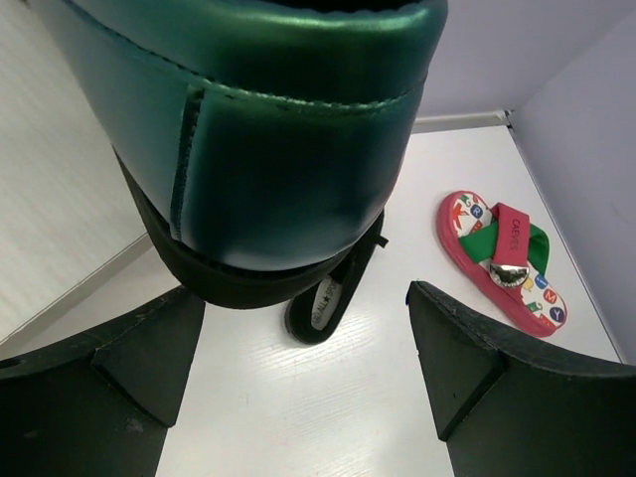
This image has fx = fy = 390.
Seen from the camera, the black shoe located at x=314, y=313 lies at a depth of 45.8 cm.
